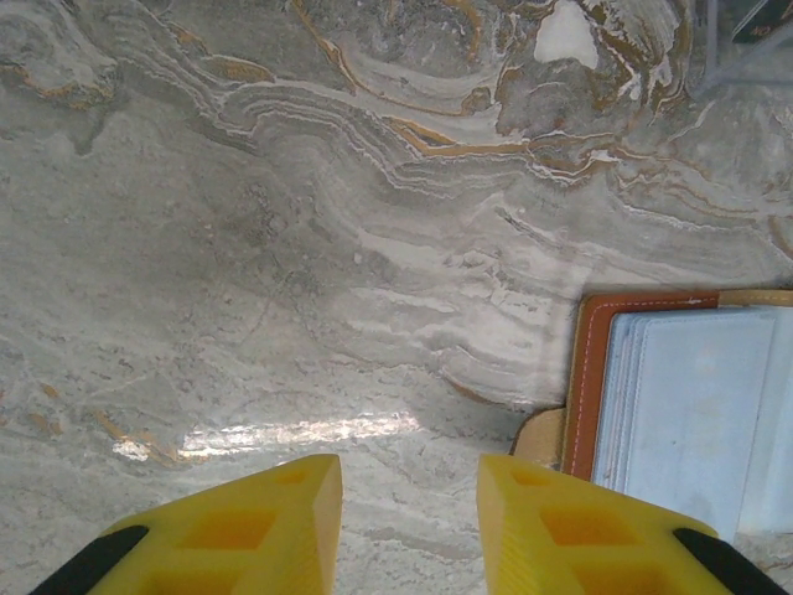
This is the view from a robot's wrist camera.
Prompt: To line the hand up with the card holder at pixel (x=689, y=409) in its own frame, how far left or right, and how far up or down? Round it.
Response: 10 centimetres to the right / 4 centimetres down

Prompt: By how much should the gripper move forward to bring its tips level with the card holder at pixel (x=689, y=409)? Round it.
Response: 7 centimetres

